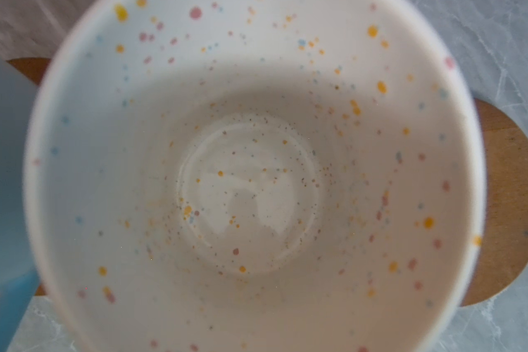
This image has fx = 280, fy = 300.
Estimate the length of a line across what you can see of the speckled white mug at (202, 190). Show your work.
Physical size ~ 8.7 cm
Edges: (25, 190), (484, 190)
Size in pixels = 484 - 25 = 459 px
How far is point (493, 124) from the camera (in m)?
0.155
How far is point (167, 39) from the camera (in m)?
0.063
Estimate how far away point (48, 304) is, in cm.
14.9
